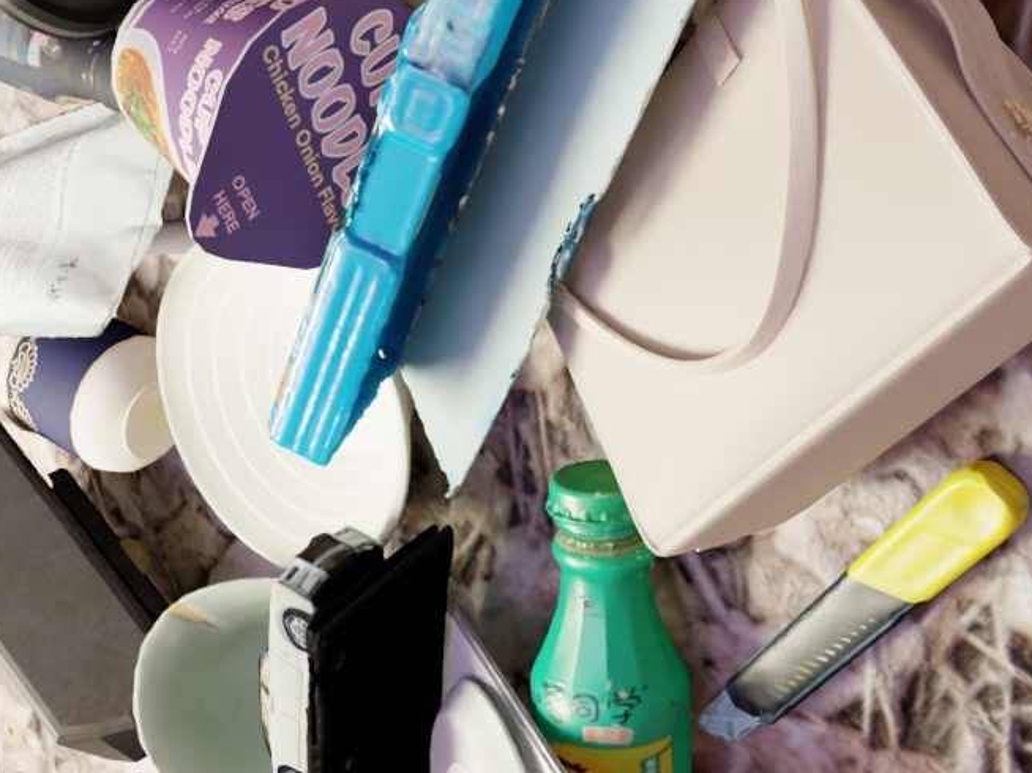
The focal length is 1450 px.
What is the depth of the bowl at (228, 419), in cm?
71.6
